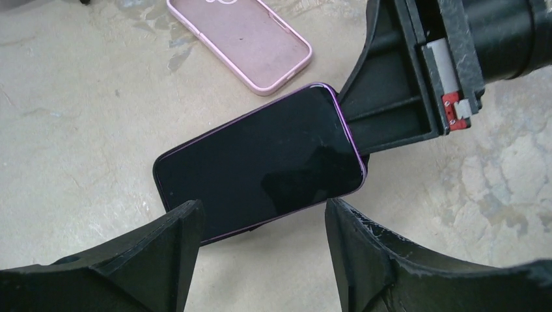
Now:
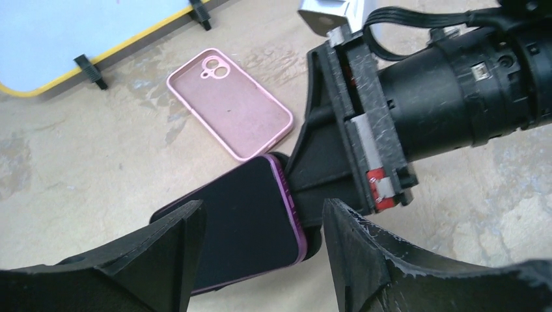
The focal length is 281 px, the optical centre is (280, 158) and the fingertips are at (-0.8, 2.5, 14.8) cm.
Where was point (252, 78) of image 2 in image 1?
[267, 6]
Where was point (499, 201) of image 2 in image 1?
[499, 138]
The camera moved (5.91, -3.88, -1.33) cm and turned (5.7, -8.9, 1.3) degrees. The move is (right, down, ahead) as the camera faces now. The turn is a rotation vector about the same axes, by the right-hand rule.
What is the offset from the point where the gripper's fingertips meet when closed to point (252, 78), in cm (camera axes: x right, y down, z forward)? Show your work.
In image 1: (267, 6)
Lens distortion: small
With the camera's turn undone = (267, 6) rotated by (-5.7, 8.9, -1.3) degrees = (307, 40)
Parallax in x = 307 - 252 = 55 px
Pixels from centre = 307 - 280 = 27 px
Depth = (focal length * move right - pixels from centre * move ahead) / parallax = (281 * 5.91 - 27 * (-1.33)) / 55 = (1660.71 - (-35.91)) / 55 = 1696.62 / 55 = 30.8 cm
Right of the camera = (x - centre x) * depth / focal length = (252 - 280) * 30.8 / 281 = -3.1 cm
Down from the camera = (y - centre y) * depth / focal length = (78 - 158) * 30.8 / 281 = -8.8 cm
From the fingertips = (right, down, depth) - fingertips = (-3.1, -8.8, 30.8) - (-0.8, 2.5, 14.8) = (-2.3, -11.3, 16.0) cm
Between the fingers? no
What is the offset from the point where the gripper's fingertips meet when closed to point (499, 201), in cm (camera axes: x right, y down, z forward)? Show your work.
In image 1: (499, 138)
Lens distortion: small
With the camera's turn undone = (499, 138) rotated by (-5.7, 8.9, -1.3) degrees = (578, 159)
Parallax in x = 578 - 499 = 79 px
Pixels from centre = 578 - 280 = 298 px
Depth = (focal length * move right - pixels from centre * move ahead) / parallax = (281 * 5.91 - 298 * (-1.33)) / 79 = (1660.71 - (-396.34)) / 79 = 2057.05 / 79 = 26.0 cm
Right of the camera: about 20.6 cm
Down from the camera: about 4.0 cm
From the fingertips = (right, down, depth) - fingertips = (20.6, 4.0, 26.0) - (-0.8, 2.5, 14.8) = (21.4, 1.5, 11.2) cm
Between the fingers? no
